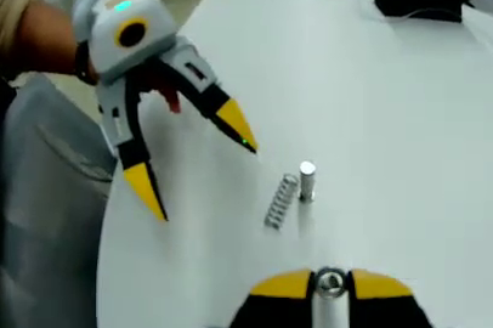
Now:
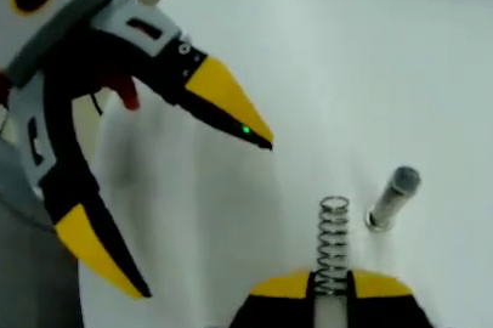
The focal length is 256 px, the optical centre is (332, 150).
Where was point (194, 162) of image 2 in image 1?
[209, 148]
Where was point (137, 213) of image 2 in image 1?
[165, 172]
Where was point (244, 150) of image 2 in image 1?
[240, 146]
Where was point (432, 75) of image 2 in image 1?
[374, 117]
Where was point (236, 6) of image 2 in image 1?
[252, 38]
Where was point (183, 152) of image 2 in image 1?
[202, 140]
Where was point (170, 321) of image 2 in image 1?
[173, 239]
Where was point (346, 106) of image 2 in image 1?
[307, 130]
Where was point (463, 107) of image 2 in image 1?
[389, 142]
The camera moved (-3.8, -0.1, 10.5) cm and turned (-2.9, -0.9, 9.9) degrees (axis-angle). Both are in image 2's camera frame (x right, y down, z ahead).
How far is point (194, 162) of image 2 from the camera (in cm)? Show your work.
Same point in image 1: (209, 148)
Lens distortion: too large to triangulate
Depth by eye: about 15.6 cm
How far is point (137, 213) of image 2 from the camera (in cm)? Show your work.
Same point in image 1: (165, 172)
Lens distortion: too large to triangulate
Depth by eye: about 13.5 cm
